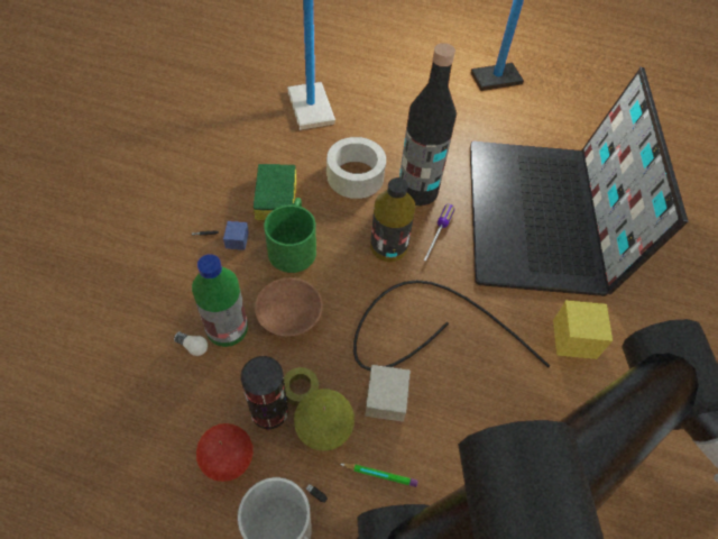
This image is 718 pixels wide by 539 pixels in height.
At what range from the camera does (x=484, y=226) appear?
3.492 ft

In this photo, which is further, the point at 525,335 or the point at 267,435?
the point at 525,335

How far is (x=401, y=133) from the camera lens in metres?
1.199

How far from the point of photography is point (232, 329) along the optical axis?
35.14 inches

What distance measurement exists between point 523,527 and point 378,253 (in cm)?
63.5

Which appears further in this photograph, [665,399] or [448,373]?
[448,373]

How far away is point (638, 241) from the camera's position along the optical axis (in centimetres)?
93.3

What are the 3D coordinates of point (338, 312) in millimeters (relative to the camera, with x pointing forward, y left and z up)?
(970, 33, -68)

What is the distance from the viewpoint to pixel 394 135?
1.195 m

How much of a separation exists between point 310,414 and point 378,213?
0.324m

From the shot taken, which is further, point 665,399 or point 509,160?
point 509,160

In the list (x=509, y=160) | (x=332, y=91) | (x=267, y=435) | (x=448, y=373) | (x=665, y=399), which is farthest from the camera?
(x=332, y=91)

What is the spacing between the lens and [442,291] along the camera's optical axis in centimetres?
100.1

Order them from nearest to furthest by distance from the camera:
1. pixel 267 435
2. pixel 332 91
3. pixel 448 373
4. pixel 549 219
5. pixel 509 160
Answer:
pixel 267 435
pixel 448 373
pixel 549 219
pixel 509 160
pixel 332 91

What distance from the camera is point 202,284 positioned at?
813 millimetres

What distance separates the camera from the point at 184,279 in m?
0.992

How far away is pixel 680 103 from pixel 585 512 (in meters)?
1.123

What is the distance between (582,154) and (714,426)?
0.623 metres

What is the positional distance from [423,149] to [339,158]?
7.78 inches

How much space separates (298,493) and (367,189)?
54.7 cm

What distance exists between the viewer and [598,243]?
1054 mm

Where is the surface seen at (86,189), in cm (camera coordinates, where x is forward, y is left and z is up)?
(108.5, 48.3, 14.2)

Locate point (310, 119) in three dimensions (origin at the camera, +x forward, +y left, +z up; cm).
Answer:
(118.7, 9.5, 29.1)
